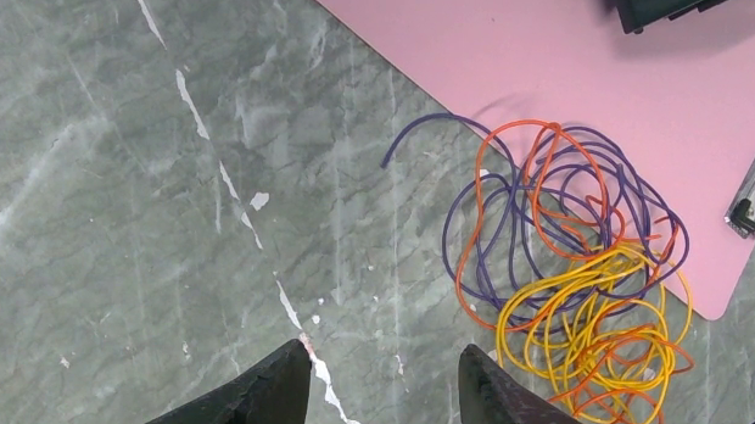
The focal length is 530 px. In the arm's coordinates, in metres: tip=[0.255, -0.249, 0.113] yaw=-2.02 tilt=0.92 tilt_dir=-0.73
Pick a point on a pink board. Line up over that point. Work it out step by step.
Pink board: pixel (683, 85)
Where the gripper would land: (315, 321)
Offset right in the image ~ 0.215 m
Offset up in the image ~ 0.137 m
Image right, in the arm's axes = (cos(yaw), sin(yaw)) = (cos(-2.02), sin(-2.02)) = (-0.434, -0.901)
Image up, in the arm's axes = (-sin(yaw), cos(yaw)) = (0.901, -0.434)
Move = offset right * image right + offset up * image up = 0.215 * (-0.434, -0.901) + 0.137 * (0.901, -0.434) = (0.030, -0.253) m
Target = tip + move = (0.255, -0.249) + (0.030, -0.253) = (0.285, -0.502) m
Distance to move = sqrt(0.030**2 + (-0.253)**2) = 0.255 m
Lined up already (within 0.02 m)? 0.255 >= 0.02, so no
